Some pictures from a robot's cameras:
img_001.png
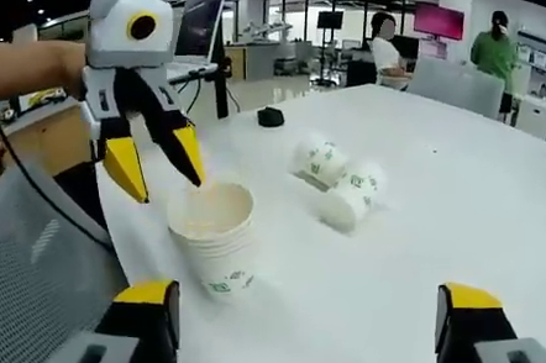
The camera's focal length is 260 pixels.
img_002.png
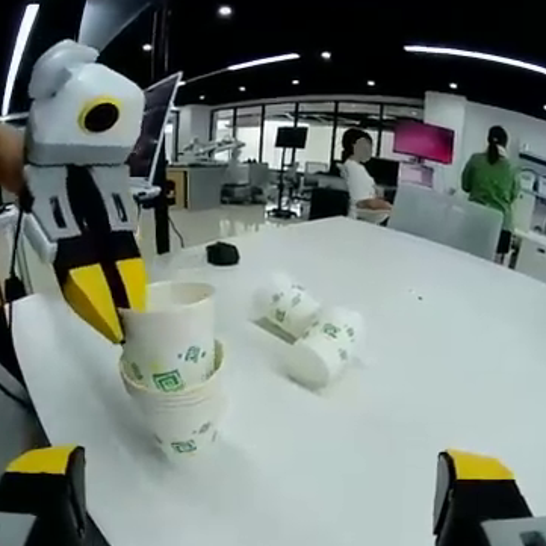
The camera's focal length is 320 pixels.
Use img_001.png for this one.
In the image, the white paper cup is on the right.
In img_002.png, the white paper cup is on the left.
